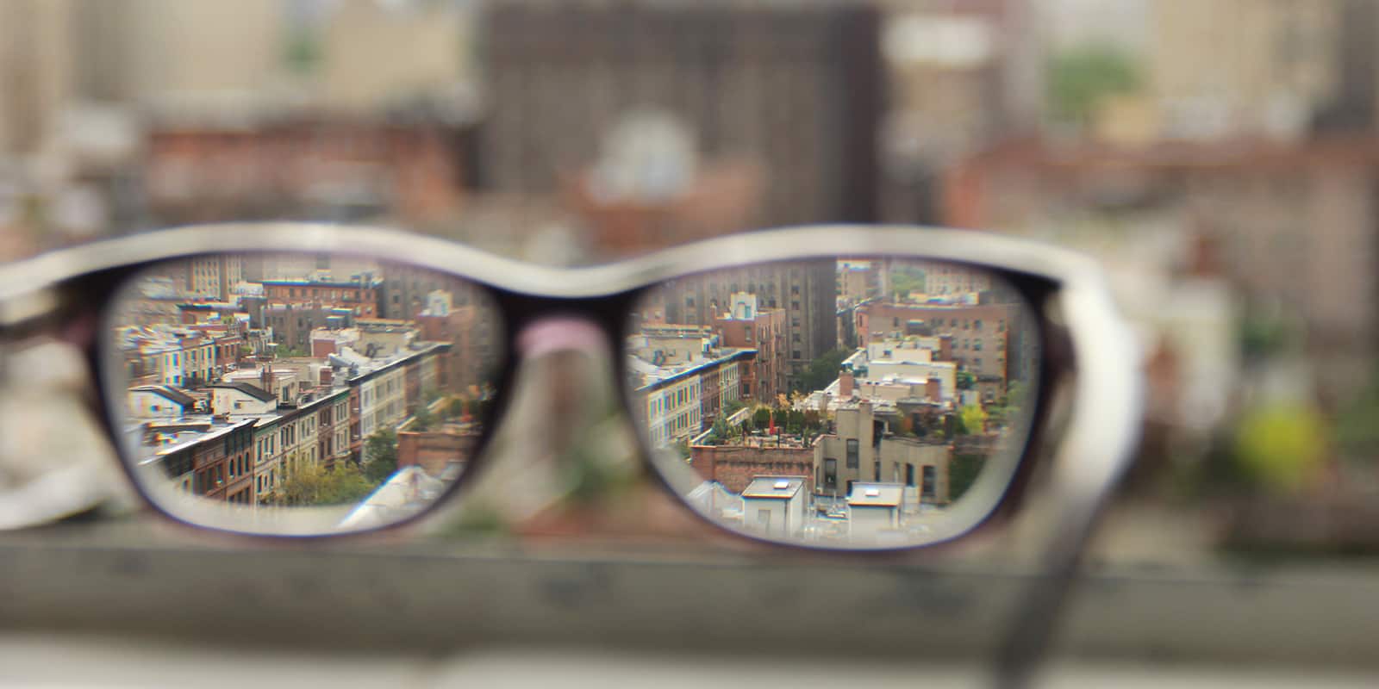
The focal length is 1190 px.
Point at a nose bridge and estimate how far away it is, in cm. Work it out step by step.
Position in the image: (562, 337)
Endpoints: (517, 337), (607, 335)
Apparent size = sqrt((607 - 517)^2 + (337 - 335)^2) = 90 px
Actual size: about 1.3 cm
Distance from the camera = focal length * actual size / apparent size = 1190 * 1.3 / 90 = 17.2 cm
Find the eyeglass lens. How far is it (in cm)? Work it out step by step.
Position in the image: (838, 397)
Endpoints: (631, 385), (1032, 406)
Apparent size = sqrt((1032 - 631)^2 + (406 - 385)^2) = 402 px
Actual size: about 5.0 cm
Distance from the camera = focal length * actual size / apparent size = 1190 * 5.0 / 402 = 14.8 cm
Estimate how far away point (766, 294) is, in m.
0.148
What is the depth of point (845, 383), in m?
0.142
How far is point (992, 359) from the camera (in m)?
0.146
